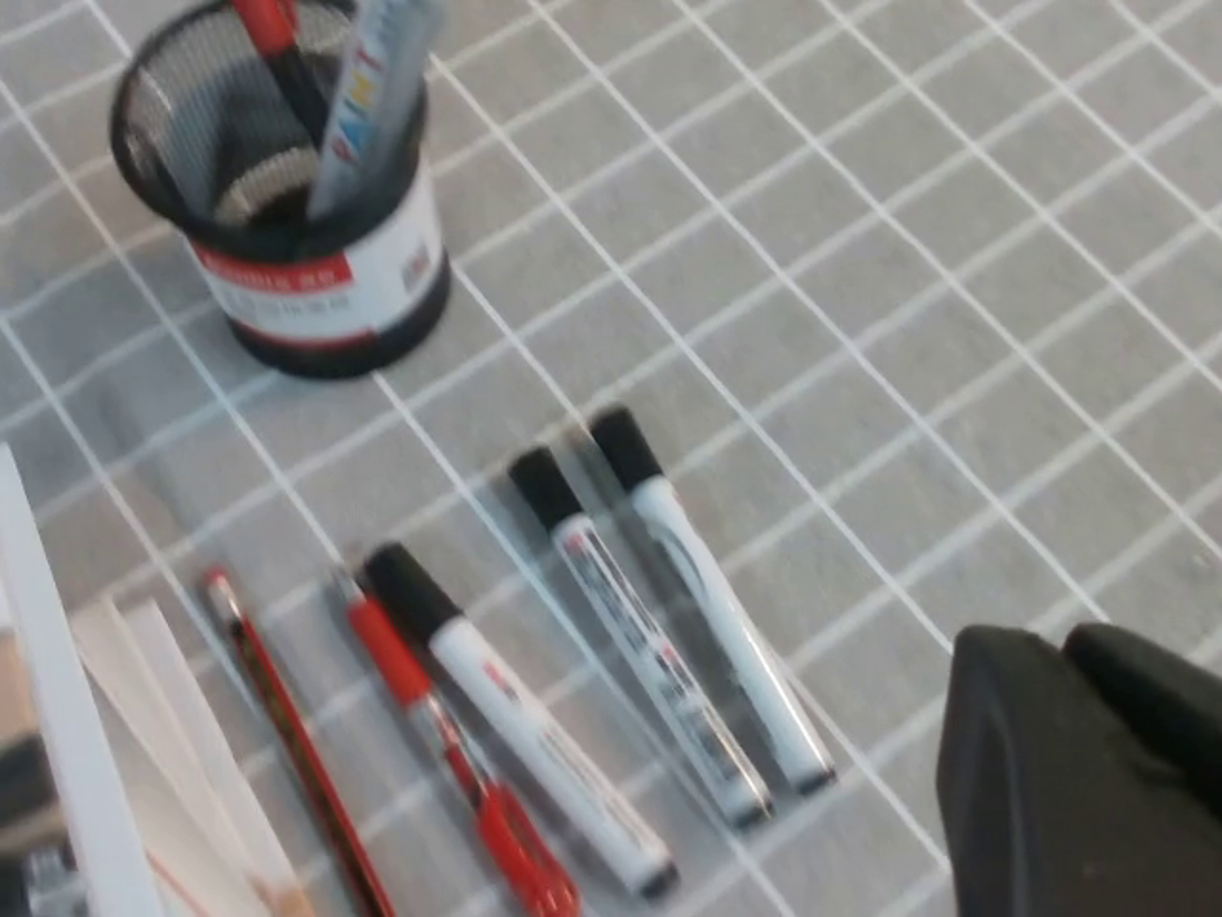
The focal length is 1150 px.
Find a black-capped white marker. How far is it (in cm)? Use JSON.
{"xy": [804, 759], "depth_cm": 36.3}
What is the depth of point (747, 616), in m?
0.39
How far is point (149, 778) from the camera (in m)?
0.34
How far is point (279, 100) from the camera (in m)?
0.37
